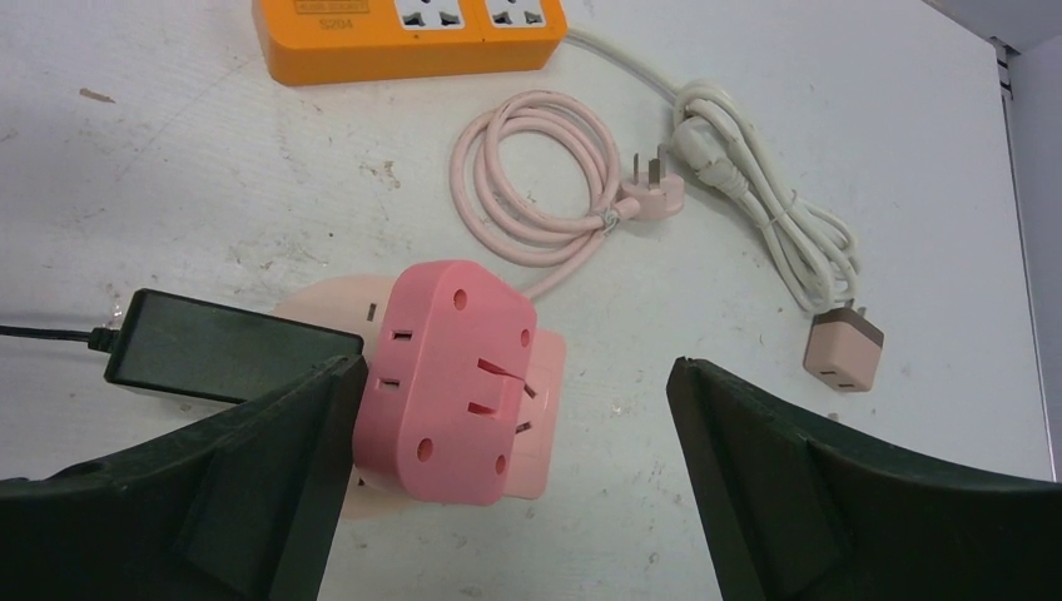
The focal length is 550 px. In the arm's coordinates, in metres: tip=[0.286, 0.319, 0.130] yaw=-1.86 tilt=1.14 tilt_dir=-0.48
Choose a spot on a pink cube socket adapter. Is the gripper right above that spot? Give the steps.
Pink cube socket adapter: pixel (451, 376)
Going straight down, the gripper lands at: (504, 369)
Gap right in the picture ≈ -0.018 m
Gap up in the picture ≈ -0.003 m
Picture right, in the arm's axes = (cos(yaw), sin(yaw)) = (cos(-1.86), sin(-1.86)) = (-0.285, -0.958)
Picture up, in the arm's axes = (-sin(yaw), cos(yaw)) = (0.958, -0.285)
Move = gap right · picture right + gap up · picture up = -0.018 · (-0.285, -0.958) + (-0.003) · (0.958, -0.285) = (0.002, 0.018) m
Goal = tip + move = (0.286, 0.319) + (0.002, 0.018) = (0.288, 0.337) m
Distance to move = √(0.002² + 0.018²) = 0.018 m
Lined up (within 0.02 m)? 0.018 < 0.02, so yes
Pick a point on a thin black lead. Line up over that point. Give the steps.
Thin black lead: pixel (50, 332)
Going straight down, the gripper lands at: (504, 369)
Gap right in the picture ≈ -0.144 m
Gap up in the picture ≈ 0.018 m
Picture right, in the arm's axes = (cos(yaw), sin(yaw)) = (cos(-1.86), sin(-1.86)) = (-0.285, -0.958)
Picture up, in the arm's axes = (-sin(yaw), cos(yaw)) = (0.958, -0.285)
Move = gap right · picture right + gap up · picture up = -0.144 · (-0.285, -0.958) + 0.018 · (0.958, -0.285) = (0.058, 0.133) m
Goal = tip + move = (0.286, 0.319) + (0.058, 0.133) = (0.344, 0.452) m
Distance to move = √(0.058² + 0.133²) = 0.145 m
Lined up before the move (within 0.02 m)? 0.145 ≥ 0.02, so no
